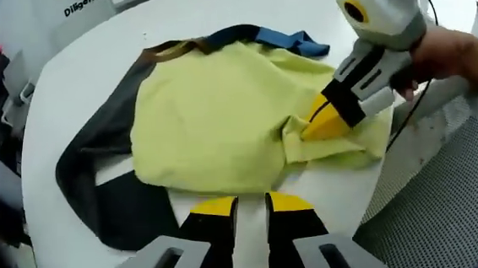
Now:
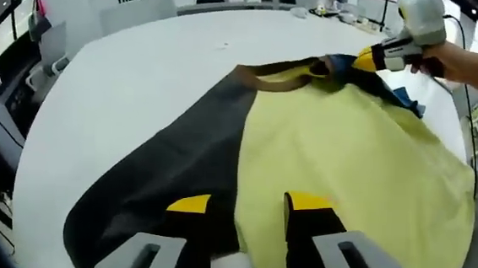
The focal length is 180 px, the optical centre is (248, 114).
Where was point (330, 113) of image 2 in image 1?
[207, 65]
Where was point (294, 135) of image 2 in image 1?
[172, 87]
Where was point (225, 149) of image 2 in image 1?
[128, 107]
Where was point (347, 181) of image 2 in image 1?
[203, 110]
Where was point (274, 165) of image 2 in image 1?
[155, 109]
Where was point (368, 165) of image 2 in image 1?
[228, 97]
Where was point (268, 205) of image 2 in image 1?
[147, 132]
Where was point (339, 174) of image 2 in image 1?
[197, 107]
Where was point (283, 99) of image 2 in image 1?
[173, 64]
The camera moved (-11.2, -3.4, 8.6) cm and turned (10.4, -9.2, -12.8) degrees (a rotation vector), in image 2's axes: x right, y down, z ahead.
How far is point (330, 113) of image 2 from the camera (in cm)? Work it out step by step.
In image 1: (207, 65)
Lens distortion: too large to triangulate
Depth by eye ≈ 21.4 cm
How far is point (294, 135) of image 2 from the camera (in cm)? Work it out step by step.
In image 1: (172, 87)
Lens distortion: too large to triangulate
Depth by eye ≈ 18.2 cm
